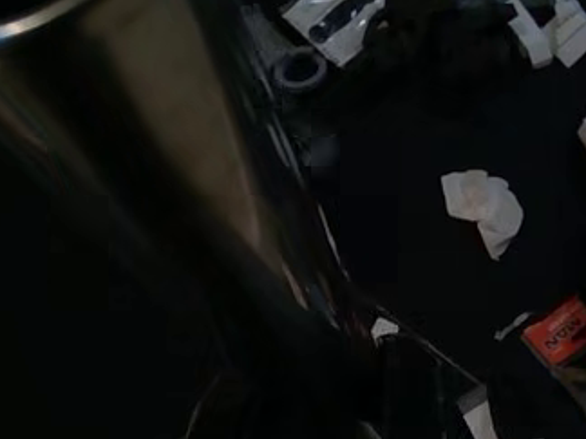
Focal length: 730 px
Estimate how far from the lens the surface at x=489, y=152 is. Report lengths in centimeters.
roughly 67.3 centimeters

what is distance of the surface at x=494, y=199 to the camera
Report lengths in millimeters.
roughly 646 millimeters

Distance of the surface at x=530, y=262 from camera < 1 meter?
yes

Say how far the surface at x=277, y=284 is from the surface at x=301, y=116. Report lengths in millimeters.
roughly 662 millimeters

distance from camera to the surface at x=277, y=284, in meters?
roughly 0.068 meters

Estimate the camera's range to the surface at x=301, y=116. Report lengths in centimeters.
roughly 72.1 centimeters

